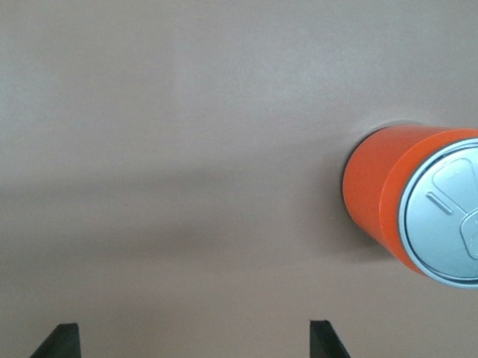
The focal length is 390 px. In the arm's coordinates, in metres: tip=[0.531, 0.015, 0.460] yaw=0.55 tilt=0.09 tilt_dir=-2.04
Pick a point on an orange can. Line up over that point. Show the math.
Orange can: at (448, 198)
Where the gripper would land: (233, 175)
Gap right in the picture ≈ 0.232 m
Gap up in the picture ≈ 0.004 m
Picture right, in the arm's axes = (cos(yaw), sin(yaw)) = (cos(0.55), sin(0.55)) = (0.853, 0.523)
Picture up, in the arm's axes = (-sin(yaw), cos(yaw)) = (-0.523, 0.853)
Move = gap right · picture right + gap up · picture up = 0.232 · (0.853, 0.523) + 0.004 · (-0.523, 0.853) = (0.196, 0.125) m
Goal = tip + move = (0.531, 0.015) + (0.196, 0.125) = (0.727, 0.140) m
Length of the move = √(0.196² + 0.125²) = 0.232 m
Lined up to begin with (within 0.02 m)? 0.232 ≥ 0.02, so no
